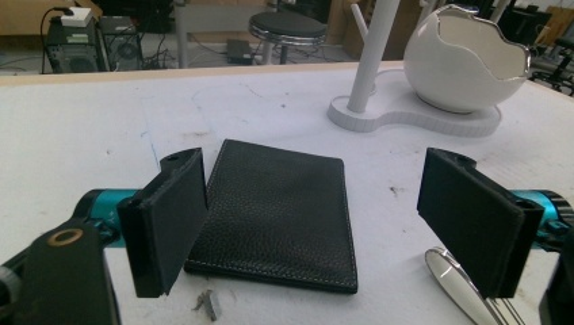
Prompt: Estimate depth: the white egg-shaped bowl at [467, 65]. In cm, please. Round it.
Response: About 30 cm.

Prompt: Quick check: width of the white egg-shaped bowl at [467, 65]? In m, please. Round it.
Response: 0.13 m

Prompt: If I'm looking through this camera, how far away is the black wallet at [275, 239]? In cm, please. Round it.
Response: Its depth is about 18 cm.

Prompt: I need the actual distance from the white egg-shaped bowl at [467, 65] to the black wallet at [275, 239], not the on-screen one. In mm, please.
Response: It's about 272 mm.

